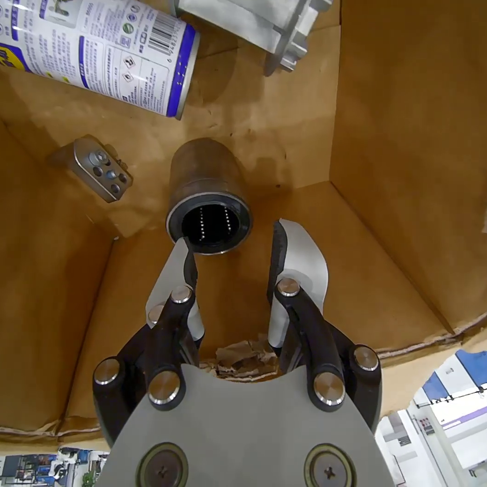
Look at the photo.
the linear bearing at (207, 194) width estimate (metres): 0.05
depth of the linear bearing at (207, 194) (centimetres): 13
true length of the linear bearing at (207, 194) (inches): 3
